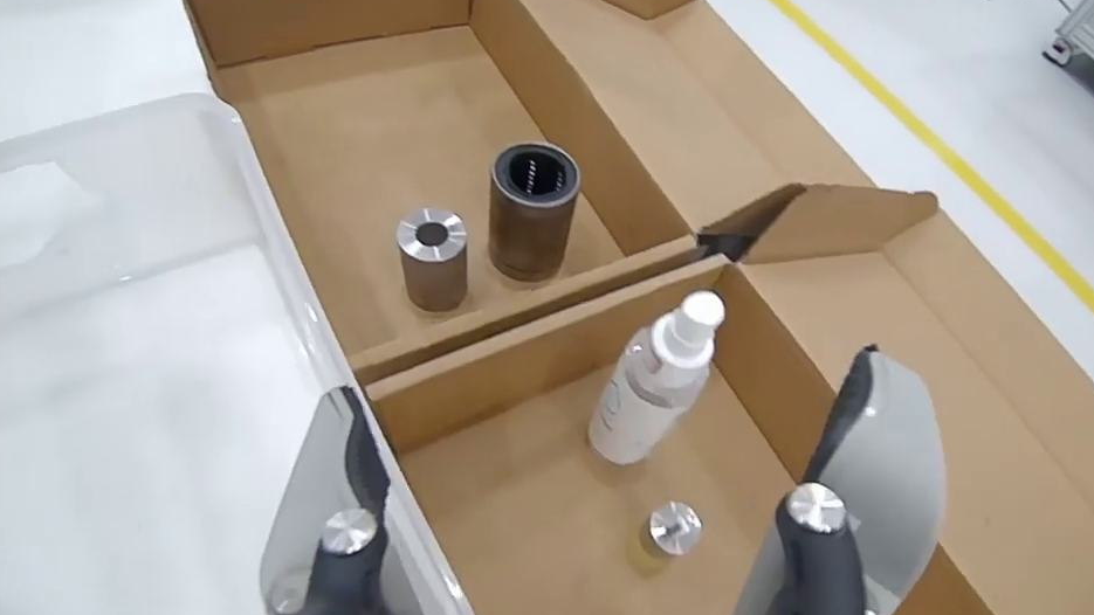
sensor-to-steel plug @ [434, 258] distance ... 12.1 inches
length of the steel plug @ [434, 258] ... 2.4 inches
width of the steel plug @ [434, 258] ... 1.4 inches
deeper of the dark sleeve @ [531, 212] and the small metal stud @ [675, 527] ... the dark sleeve
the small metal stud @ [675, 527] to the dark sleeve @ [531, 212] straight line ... 7.4 inches
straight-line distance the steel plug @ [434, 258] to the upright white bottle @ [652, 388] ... 5.8 inches
